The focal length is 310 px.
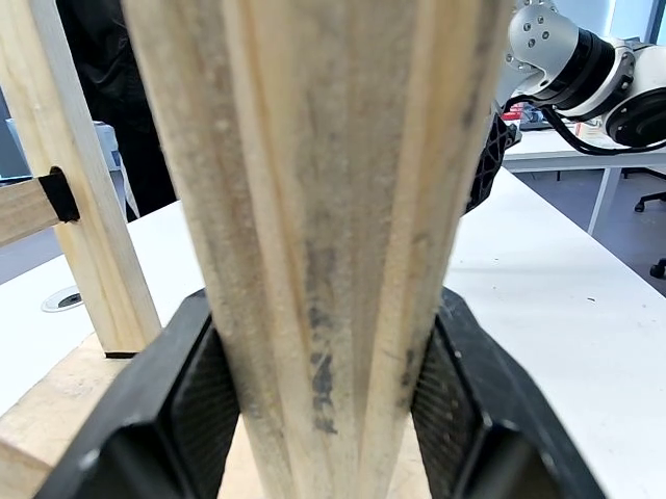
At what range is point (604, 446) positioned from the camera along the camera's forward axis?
15.9 cm

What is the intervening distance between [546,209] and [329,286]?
48.7 centimetres

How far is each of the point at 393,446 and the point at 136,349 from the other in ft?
0.622

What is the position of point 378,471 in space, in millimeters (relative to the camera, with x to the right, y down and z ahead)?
(12, 54, 83)

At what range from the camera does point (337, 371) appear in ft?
0.208

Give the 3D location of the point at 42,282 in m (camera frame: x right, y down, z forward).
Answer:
(-0.355, 0.020, 0.386)

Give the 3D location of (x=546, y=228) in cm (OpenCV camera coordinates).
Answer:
(26.2, -4.6, 38.6)

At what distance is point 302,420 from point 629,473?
17.6 centimetres

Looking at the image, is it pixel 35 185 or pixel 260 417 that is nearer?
pixel 260 417

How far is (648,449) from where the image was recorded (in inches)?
6.08

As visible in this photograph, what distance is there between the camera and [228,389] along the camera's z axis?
6.9 centimetres

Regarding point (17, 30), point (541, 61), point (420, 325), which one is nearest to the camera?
point (420, 325)

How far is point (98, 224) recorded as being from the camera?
0.180 meters

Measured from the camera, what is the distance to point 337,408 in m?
0.069

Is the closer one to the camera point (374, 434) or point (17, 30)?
point (374, 434)

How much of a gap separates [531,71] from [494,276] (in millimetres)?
179

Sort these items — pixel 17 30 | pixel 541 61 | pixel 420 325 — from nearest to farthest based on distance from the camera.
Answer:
pixel 420 325, pixel 17 30, pixel 541 61

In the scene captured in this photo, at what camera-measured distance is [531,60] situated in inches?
10.19

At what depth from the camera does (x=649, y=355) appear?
206mm

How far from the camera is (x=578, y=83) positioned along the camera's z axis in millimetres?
280

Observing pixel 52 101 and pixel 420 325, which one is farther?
pixel 52 101

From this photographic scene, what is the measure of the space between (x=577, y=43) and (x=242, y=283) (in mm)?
355

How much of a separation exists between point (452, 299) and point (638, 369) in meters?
0.215
